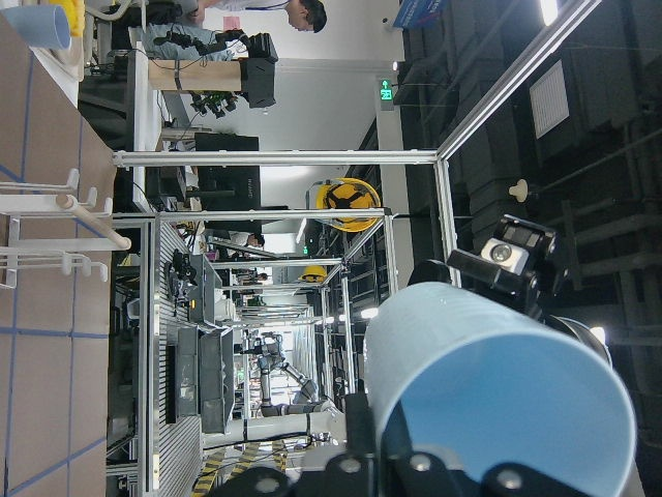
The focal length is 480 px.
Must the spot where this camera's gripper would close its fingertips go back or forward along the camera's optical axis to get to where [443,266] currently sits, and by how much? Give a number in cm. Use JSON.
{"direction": "forward", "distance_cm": 18.8}

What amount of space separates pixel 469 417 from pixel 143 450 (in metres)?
1.751

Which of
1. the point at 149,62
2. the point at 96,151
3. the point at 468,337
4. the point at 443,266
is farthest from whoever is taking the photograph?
the point at 149,62

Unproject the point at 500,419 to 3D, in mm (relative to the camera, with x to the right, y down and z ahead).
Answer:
(67, 68, 193)

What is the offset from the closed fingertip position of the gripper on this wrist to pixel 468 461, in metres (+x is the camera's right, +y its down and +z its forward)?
(0.041, 0.026, 0.031)

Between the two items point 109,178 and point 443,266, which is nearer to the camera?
point 443,266

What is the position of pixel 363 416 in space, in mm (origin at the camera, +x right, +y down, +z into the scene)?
(9, 48, 140)

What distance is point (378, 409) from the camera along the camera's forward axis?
0.135 m

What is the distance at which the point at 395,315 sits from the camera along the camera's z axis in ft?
0.591

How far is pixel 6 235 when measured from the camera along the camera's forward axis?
2.400ft

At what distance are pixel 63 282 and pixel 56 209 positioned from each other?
467 millimetres

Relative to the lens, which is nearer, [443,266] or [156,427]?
[443,266]

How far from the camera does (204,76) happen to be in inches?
81.44

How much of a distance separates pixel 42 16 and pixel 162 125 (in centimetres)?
147.3

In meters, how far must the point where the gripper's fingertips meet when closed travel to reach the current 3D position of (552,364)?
0.067

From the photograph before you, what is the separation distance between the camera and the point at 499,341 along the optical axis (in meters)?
0.197

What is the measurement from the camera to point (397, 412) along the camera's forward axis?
142 mm

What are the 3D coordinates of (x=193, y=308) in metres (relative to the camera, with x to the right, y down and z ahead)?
(-0.647, 0.266, 2.217)

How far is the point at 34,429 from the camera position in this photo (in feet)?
2.620

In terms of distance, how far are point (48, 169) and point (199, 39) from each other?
132.3cm

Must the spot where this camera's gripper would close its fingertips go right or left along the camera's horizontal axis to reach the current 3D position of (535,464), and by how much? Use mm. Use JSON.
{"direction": "right", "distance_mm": 62}

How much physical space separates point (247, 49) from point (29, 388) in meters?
1.613

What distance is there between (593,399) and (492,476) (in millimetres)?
67

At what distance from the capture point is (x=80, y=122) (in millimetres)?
1048

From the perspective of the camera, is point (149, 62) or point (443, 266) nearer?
point (443, 266)

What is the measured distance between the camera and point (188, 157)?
4.172 feet

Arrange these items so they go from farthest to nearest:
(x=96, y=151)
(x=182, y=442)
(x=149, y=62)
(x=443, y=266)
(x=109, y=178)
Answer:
(x=182, y=442), (x=149, y=62), (x=109, y=178), (x=96, y=151), (x=443, y=266)
